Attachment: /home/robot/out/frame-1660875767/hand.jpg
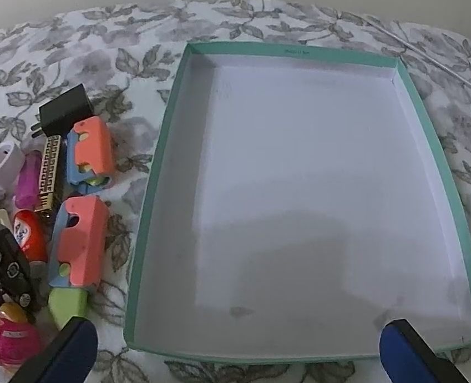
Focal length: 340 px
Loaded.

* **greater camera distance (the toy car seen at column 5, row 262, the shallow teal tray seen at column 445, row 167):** the shallow teal tray
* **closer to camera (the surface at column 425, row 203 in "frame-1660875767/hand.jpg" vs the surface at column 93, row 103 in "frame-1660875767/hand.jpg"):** the surface at column 425, row 203 in "frame-1660875767/hand.jpg"
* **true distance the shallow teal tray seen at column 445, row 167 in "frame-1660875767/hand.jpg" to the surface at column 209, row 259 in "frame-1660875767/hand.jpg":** 20 cm
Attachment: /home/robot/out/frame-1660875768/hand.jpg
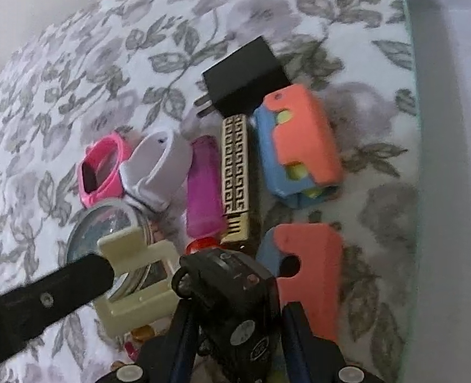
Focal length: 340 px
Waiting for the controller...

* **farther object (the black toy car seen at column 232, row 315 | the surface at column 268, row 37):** the surface at column 268, row 37
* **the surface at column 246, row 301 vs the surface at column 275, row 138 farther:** the surface at column 275, row 138
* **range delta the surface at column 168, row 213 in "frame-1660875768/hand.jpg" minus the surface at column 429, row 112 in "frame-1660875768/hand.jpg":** 5 cm
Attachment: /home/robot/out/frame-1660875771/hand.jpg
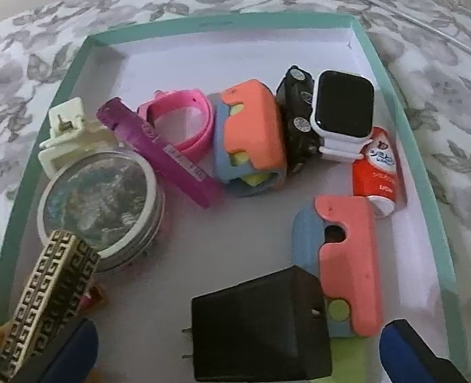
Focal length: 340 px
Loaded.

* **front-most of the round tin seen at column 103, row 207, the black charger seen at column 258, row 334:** the black charger
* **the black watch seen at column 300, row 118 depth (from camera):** 18 cm
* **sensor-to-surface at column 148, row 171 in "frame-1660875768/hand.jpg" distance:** 24 cm
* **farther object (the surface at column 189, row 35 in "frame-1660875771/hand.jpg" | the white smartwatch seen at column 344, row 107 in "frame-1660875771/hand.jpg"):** the surface at column 189, row 35 in "frame-1660875771/hand.jpg"
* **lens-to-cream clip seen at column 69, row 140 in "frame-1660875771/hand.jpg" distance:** 17 cm
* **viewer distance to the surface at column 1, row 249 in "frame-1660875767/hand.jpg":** 17 cm
